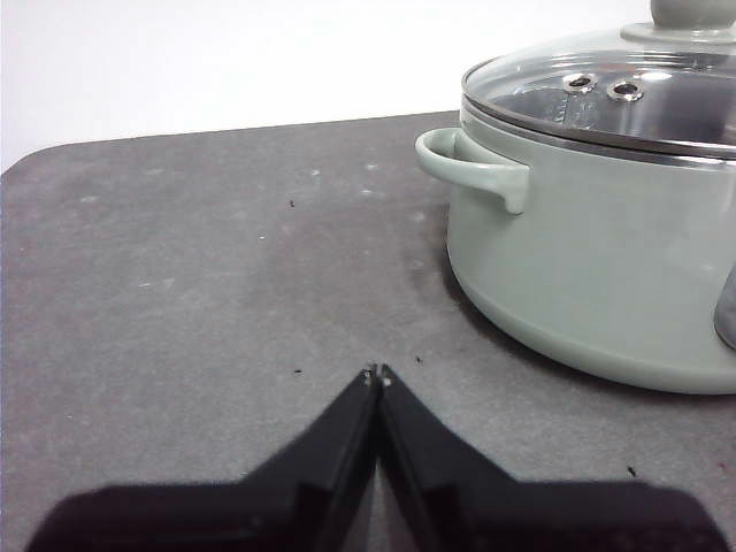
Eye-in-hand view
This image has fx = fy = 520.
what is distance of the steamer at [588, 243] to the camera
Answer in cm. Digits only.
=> 24.0
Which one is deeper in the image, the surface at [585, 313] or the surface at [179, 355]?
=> surface at [179, 355]
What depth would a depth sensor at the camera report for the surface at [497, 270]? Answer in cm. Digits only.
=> 28.5
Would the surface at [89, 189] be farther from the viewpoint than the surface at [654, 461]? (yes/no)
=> yes
